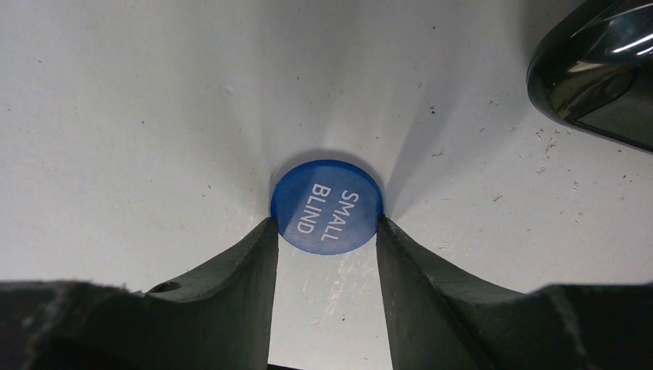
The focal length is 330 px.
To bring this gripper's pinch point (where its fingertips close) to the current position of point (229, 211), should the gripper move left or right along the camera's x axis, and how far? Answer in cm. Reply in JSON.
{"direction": "left", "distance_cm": 4.4}

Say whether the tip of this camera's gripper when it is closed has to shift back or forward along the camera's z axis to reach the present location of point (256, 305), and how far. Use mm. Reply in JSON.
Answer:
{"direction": "back", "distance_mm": 52}

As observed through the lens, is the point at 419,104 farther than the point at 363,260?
No

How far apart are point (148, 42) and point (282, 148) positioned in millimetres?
58

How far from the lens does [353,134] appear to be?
0.416 ft

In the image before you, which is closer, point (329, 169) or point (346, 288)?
point (329, 169)

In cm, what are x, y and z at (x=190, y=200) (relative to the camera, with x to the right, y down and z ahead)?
(-6.1, 0.6, 14.5)

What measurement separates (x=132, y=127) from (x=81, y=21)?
0.037 m

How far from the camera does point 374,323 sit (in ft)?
0.622

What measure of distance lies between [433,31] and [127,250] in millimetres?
165

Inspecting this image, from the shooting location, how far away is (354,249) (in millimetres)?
156

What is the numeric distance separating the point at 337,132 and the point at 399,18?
44mm

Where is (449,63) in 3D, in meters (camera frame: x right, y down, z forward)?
(0.041, -0.042, 0.112)

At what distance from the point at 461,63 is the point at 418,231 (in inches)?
2.94

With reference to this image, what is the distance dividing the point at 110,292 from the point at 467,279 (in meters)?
0.074

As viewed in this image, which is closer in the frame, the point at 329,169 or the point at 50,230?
the point at 329,169

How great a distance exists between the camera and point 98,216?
0.491 feet

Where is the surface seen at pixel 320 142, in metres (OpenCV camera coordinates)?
(-0.003, -0.017, 0.129)

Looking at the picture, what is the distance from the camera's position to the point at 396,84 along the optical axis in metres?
0.116

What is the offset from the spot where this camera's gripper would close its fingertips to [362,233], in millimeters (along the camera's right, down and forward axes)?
(16, 4, 1)

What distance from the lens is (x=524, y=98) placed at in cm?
11.8

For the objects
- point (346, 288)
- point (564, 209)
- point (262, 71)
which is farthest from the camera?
point (346, 288)

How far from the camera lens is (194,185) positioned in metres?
0.140

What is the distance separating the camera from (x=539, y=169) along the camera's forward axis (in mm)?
134

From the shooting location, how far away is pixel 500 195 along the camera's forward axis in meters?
0.141

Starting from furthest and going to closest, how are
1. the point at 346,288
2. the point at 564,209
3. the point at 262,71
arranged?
the point at 346,288 → the point at 564,209 → the point at 262,71

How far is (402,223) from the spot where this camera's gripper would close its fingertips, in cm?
3.4
